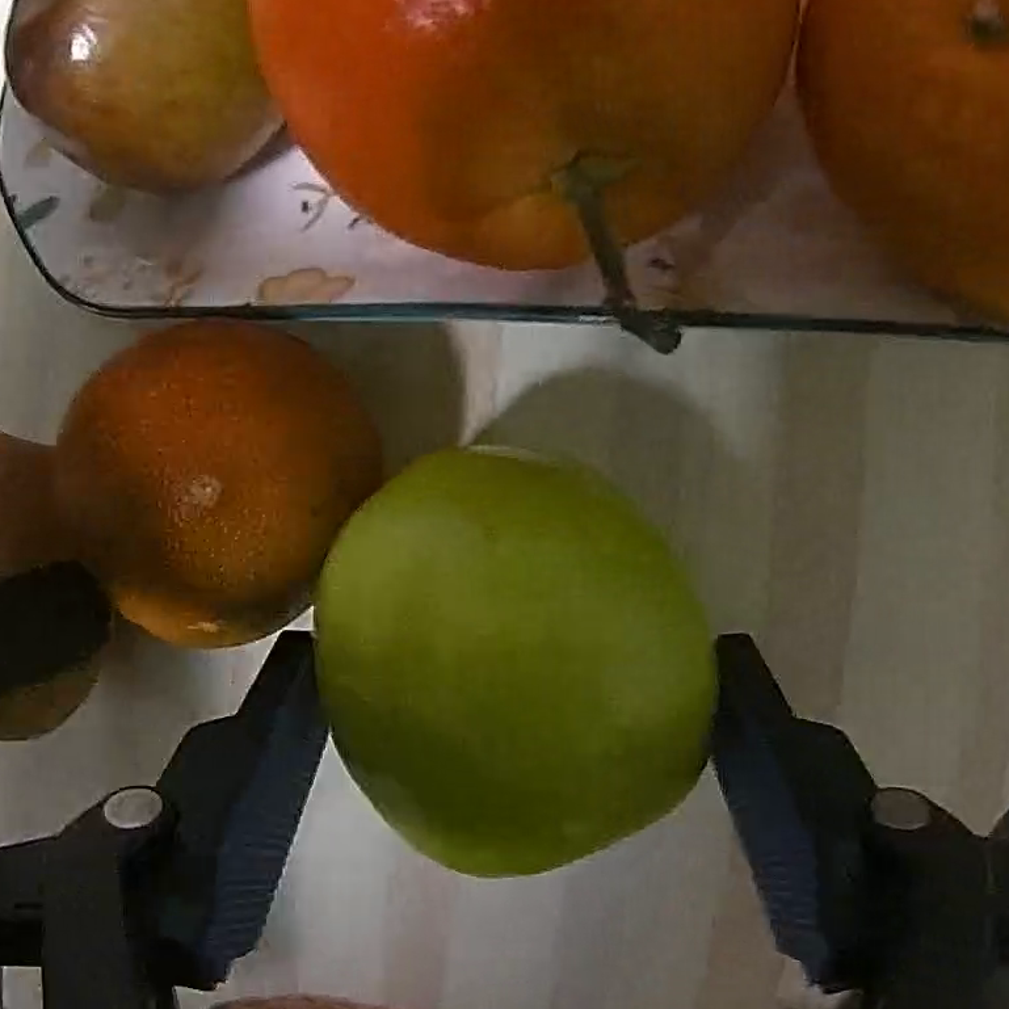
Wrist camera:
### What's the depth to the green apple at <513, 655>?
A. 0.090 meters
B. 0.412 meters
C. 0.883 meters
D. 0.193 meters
A

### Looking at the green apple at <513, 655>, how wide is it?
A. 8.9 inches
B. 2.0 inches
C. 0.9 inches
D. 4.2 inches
B

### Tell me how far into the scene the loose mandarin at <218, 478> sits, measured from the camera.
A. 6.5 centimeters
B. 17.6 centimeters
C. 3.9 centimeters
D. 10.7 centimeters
D

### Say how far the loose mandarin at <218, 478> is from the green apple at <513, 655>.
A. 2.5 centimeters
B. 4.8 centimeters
B

